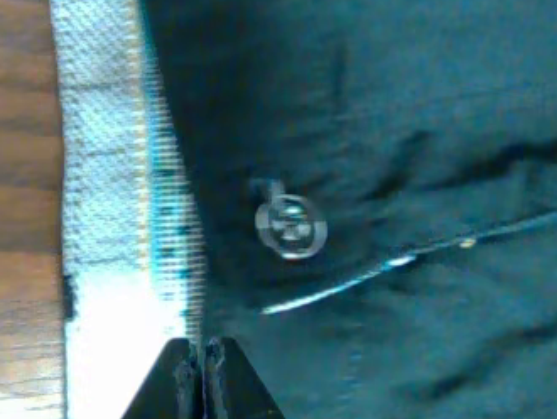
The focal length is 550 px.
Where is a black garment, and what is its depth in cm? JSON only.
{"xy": [444, 32], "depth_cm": 14.4}
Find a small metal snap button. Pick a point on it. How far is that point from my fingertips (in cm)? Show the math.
Where the fingertips would meet: at (198, 365), depth ≈ 9.5 cm
Small metal snap button: at (291, 227), depth ≈ 13.2 cm
Ahead = object depth - fingertip depth = 13.2 - 9.5 = 3.7 cm
Right of the fingertips ≈ 2.2 cm
Down from the fingertips ≈ -2.0 cm
Straight-line distance = √(ahead² + right² + down²) = √(3.7² + 2.2² + (-2.0)²) = 4.7 cm
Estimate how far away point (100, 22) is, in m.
0.129
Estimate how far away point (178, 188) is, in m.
0.128
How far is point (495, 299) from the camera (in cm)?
14.2
